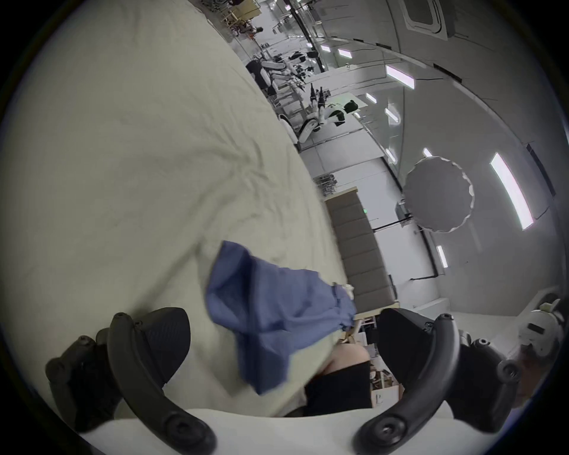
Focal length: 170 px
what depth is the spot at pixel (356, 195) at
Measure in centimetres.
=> About 154.5 cm
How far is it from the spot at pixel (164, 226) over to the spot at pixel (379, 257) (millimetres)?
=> About 1447 mm
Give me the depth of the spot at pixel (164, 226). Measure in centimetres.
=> About 10.5 cm
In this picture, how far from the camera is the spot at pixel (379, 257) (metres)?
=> About 1.234 m
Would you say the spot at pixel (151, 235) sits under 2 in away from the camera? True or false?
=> False
